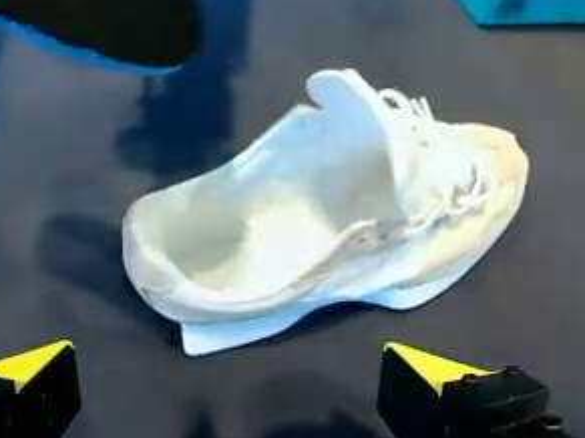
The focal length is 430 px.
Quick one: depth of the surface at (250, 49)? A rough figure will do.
16in
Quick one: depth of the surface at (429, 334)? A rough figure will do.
11in
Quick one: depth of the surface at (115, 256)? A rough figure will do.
12in
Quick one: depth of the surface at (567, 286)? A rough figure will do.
11in
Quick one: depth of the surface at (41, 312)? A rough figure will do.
12in
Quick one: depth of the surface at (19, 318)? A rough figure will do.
11in
